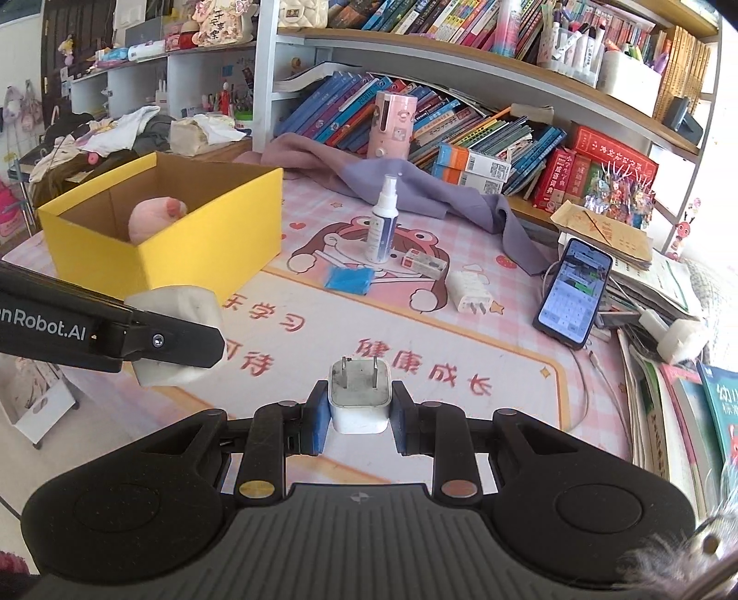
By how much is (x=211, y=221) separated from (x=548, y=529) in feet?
1.047

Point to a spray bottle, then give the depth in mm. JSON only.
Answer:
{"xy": [382, 221], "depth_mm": 413}

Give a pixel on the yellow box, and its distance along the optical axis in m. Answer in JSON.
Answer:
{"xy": [203, 249], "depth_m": 0.293}

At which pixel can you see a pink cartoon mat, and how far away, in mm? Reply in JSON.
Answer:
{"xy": [507, 332], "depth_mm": 377}

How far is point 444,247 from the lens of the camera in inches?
20.39

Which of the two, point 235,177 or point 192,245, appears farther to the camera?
point 235,177

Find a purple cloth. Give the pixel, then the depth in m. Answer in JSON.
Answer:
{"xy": [415, 184], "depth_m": 0.587}

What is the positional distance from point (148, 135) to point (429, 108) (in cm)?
71.0

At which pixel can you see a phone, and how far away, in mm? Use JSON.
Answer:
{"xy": [574, 291], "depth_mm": 388}

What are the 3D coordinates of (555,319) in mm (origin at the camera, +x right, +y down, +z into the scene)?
(248, 14, 380)

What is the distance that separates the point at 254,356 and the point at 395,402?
22.1 centimetres

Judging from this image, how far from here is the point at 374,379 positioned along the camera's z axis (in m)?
0.131

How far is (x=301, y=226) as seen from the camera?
1.674 feet

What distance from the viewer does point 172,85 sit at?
777 mm

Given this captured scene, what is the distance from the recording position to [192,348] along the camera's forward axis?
0.412 ft

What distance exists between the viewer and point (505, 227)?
52.9cm

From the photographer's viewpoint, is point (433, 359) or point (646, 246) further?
point (646, 246)

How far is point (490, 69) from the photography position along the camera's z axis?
54.2cm

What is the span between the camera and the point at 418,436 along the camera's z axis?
0.316ft

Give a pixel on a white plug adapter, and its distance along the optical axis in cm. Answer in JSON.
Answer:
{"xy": [358, 399], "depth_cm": 12.6}

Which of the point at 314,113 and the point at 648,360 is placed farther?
the point at 314,113

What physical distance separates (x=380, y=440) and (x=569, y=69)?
0.634 m

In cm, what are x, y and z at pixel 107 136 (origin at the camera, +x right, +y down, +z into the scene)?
(-67.9, -46.5, 67.0)
